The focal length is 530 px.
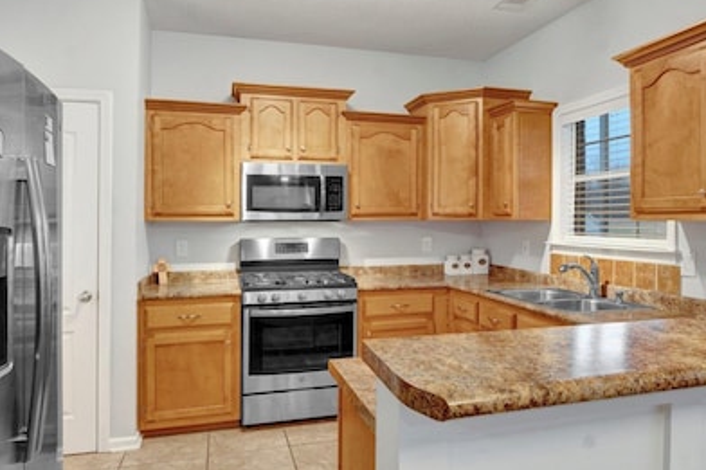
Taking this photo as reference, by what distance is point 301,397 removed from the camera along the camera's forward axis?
3.66m

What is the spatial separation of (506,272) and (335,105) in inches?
75.8

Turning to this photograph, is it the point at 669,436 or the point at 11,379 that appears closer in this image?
the point at 669,436

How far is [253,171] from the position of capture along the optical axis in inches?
155

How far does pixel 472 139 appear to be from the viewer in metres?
4.05

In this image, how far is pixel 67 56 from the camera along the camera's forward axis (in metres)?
3.28

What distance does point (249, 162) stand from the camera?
3.93m

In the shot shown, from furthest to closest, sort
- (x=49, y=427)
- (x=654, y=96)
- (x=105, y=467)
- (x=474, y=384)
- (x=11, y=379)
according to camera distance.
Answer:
(x=105, y=467) → (x=654, y=96) → (x=49, y=427) → (x=11, y=379) → (x=474, y=384)

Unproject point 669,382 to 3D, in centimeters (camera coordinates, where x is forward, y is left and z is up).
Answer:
(84, -53, -25)

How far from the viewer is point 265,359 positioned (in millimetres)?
3623

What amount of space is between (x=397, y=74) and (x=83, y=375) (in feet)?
10.8

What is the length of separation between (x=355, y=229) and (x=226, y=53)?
173cm

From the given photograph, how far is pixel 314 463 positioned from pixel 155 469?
34.9 inches

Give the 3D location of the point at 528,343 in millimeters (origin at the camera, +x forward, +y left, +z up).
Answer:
(1066, -364, -223)

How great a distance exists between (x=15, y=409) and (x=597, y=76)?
11.1 feet

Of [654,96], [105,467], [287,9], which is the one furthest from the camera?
[287,9]

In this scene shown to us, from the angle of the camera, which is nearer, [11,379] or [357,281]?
[11,379]

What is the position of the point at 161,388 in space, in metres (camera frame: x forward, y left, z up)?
(3.49, 1.22, -0.99)

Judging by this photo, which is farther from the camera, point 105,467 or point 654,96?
point 105,467

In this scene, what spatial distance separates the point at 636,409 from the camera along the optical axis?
97 cm

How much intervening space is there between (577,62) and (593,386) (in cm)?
320

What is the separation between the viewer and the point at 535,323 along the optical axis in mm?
2845

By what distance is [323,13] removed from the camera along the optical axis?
145 inches
